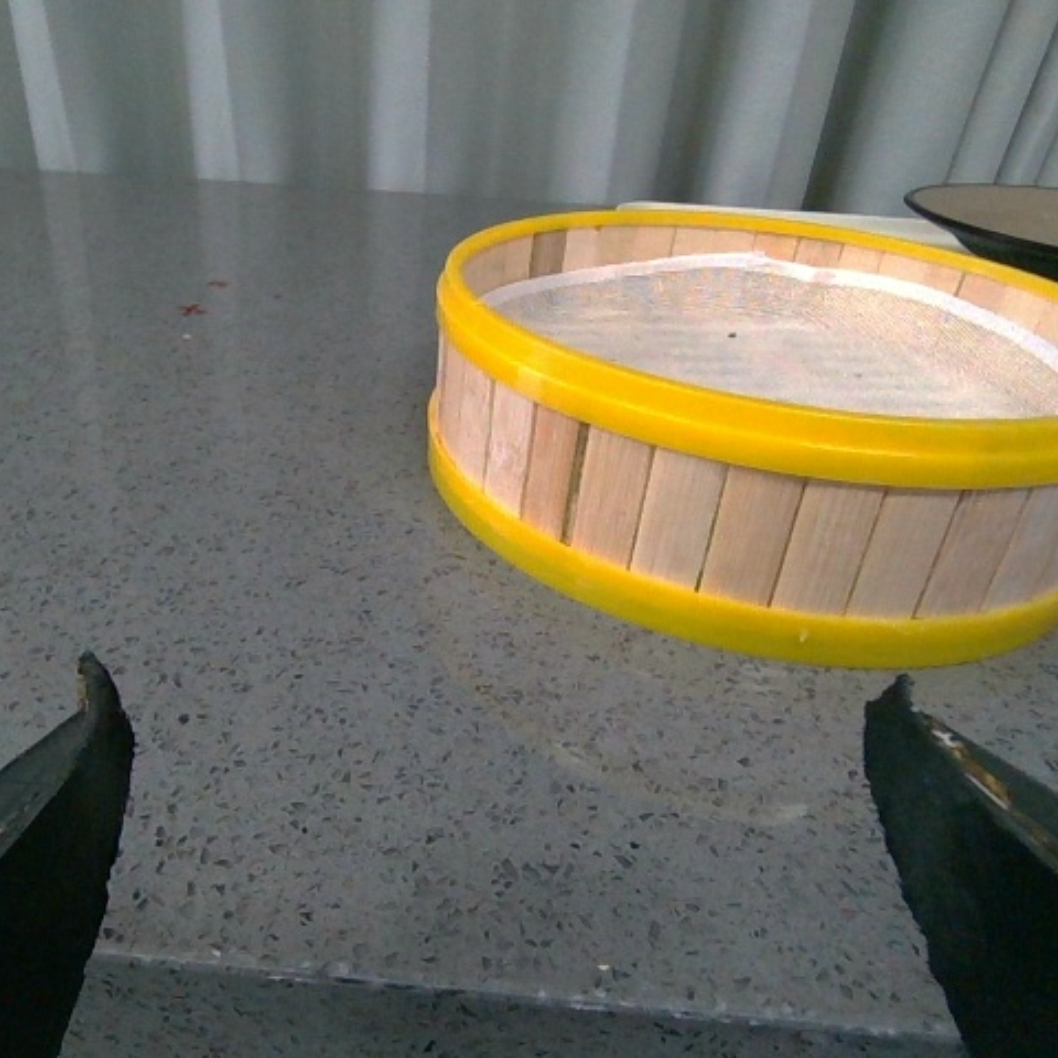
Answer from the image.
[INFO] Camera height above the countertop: 139 mm
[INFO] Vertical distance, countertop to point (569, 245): 57 mm
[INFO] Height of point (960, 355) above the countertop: 35 mm
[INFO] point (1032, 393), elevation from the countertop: 34 mm
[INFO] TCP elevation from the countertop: 68 mm
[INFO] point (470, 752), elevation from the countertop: 0 mm
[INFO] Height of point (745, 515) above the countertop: 39 mm
